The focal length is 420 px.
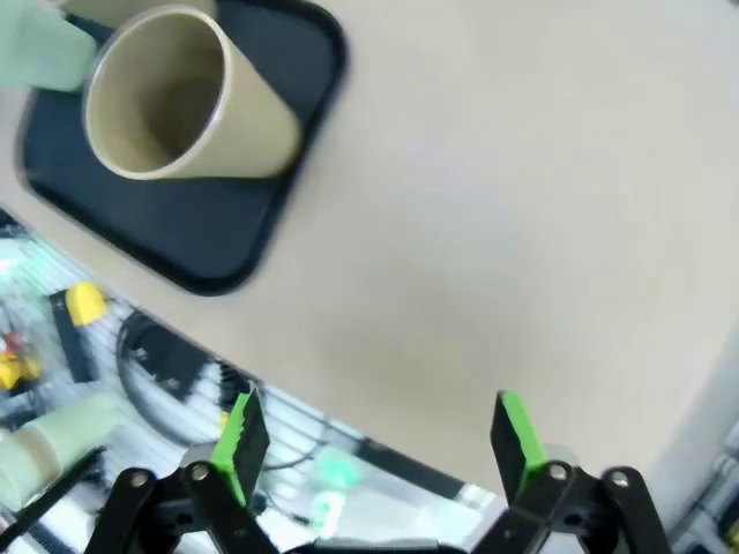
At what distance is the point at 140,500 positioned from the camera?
0.080 m

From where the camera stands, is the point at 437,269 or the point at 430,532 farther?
the point at 430,532

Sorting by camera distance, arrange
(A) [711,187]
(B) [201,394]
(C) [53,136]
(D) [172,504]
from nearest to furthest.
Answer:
(D) [172,504]
(A) [711,187]
(C) [53,136]
(B) [201,394]

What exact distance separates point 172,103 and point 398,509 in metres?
0.495

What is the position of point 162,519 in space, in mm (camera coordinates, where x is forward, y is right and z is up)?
(86, -55, -60)

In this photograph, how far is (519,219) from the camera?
31.3 centimetres

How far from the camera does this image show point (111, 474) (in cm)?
57.6

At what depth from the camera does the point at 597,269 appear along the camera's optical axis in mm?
312

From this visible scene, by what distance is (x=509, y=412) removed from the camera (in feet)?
0.386

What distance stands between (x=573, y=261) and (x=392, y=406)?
19.4 centimetres

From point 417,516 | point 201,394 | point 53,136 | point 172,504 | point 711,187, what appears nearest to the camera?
point 172,504

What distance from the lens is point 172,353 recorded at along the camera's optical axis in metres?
0.510

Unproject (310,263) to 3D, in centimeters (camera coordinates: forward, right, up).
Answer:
(33.3, -5.2, 1.9)

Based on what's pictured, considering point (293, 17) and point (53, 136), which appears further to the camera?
point (53, 136)

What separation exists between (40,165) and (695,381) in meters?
0.705

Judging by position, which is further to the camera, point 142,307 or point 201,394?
point 201,394

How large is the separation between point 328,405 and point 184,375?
10.58 inches

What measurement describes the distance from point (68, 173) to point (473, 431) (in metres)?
0.463

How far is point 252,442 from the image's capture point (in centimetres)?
12.0

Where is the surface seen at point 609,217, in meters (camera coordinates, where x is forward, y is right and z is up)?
(0.304, 0.192, 0.057)

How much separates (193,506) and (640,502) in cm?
10.5

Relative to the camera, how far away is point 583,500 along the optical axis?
82mm

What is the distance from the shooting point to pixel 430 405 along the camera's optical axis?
1.131ft
